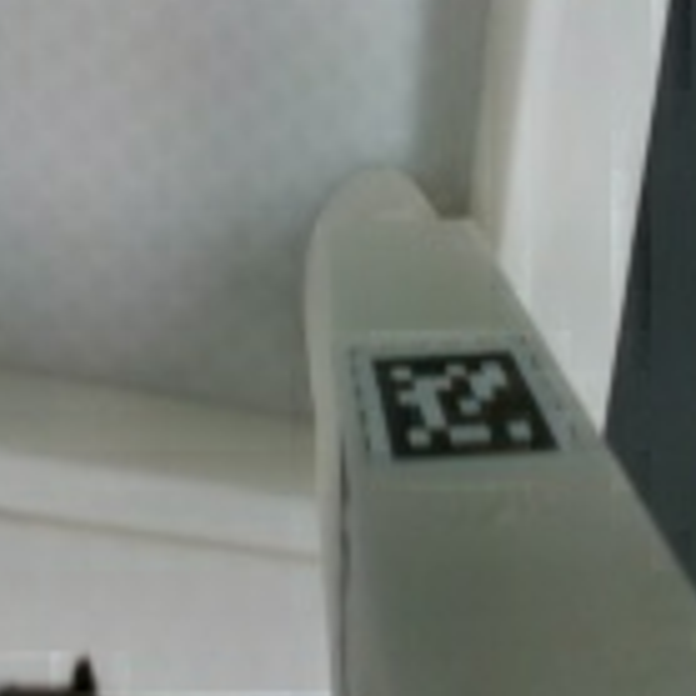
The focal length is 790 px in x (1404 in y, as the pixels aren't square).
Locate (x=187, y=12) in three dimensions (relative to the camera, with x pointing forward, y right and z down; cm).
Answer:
(16.4, -3.3, -3.9)

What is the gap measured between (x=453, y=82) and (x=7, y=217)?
0.313 feet

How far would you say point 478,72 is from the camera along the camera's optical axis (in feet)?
0.57

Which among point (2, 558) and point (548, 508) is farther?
point (2, 558)

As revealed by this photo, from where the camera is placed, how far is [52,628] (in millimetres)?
162

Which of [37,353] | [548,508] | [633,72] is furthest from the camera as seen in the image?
[37,353]

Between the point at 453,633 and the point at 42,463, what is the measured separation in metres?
0.11

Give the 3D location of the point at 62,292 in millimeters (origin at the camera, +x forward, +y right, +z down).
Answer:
(172, -61, -7)

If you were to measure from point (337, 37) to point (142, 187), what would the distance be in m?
0.04

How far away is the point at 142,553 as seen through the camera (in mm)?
161

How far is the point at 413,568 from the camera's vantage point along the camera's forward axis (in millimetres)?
80

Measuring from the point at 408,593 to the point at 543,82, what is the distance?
89 millimetres

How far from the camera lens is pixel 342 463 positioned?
95mm

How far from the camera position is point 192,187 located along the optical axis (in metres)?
0.17

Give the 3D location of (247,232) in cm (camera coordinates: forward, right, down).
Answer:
(17.4, -2.2, -1.4)

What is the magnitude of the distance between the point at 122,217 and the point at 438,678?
0.12 metres

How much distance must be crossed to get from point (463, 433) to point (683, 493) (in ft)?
0.41

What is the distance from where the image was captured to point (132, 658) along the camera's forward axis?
6.47 inches

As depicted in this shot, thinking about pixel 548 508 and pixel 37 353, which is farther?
pixel 37 353

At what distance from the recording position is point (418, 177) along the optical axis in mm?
175

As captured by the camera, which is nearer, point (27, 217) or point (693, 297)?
point (27, 217)

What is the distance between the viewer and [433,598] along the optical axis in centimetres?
7.7

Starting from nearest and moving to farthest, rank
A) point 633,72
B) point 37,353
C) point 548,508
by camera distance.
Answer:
point 548,508 → point 633,72 → point 37,353
